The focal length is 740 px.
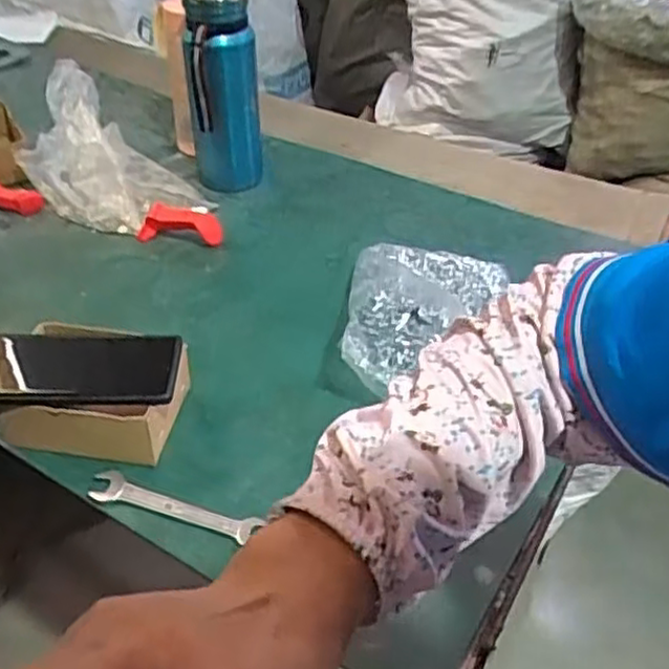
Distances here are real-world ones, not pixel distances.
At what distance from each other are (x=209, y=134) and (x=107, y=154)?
10.6 cm

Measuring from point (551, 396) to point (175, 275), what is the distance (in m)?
0.501

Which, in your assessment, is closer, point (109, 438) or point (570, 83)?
point (109, 438)

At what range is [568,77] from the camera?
1400mm

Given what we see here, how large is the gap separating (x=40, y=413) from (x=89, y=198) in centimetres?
31.8

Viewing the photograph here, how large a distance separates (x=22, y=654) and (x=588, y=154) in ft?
4.614

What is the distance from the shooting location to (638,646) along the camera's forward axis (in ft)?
4.254

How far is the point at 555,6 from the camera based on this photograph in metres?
1.140

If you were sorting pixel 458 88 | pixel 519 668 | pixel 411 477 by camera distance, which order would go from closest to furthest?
pixel 411 477
pixel 519 668
pixel 458 88

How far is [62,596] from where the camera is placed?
48.48 inches

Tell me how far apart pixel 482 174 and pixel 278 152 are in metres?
0.267

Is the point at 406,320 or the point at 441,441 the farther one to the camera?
the point at 406,320

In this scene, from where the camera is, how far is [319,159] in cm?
94.9

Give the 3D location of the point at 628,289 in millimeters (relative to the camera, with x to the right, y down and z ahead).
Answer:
(123, -19, 310)

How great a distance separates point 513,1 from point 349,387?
0.842 m

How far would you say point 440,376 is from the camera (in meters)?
0.339

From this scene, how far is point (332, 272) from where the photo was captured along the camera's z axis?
79.6 cm

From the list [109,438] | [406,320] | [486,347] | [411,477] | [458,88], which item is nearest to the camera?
[411,477]

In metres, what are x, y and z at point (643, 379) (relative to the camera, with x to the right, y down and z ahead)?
(0.124, 0.018, 0.298)

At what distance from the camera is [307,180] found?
36.39 inches

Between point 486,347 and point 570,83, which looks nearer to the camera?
point 486,347

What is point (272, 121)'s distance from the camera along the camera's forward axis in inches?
41.64

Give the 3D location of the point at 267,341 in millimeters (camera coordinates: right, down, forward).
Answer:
(-65, 7, 724)
